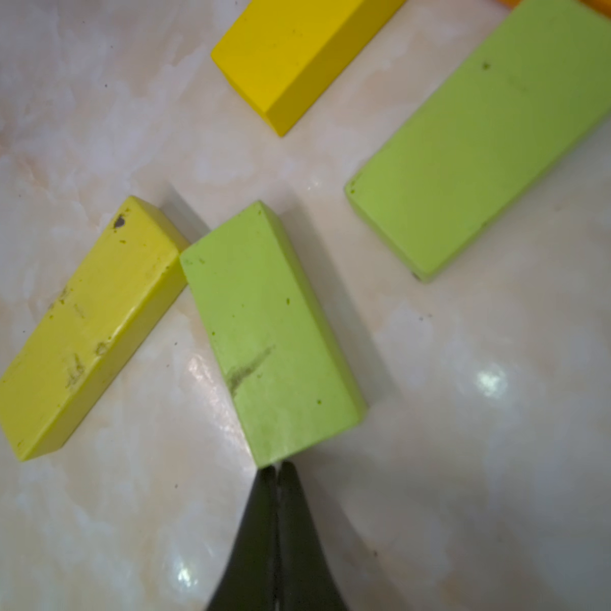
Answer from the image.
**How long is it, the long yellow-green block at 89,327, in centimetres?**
9.1 cm.

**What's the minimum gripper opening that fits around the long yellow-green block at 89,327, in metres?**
0.032 m.

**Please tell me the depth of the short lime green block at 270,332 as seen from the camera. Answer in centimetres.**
8.6 cm.

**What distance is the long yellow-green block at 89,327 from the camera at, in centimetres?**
11.1 cm.

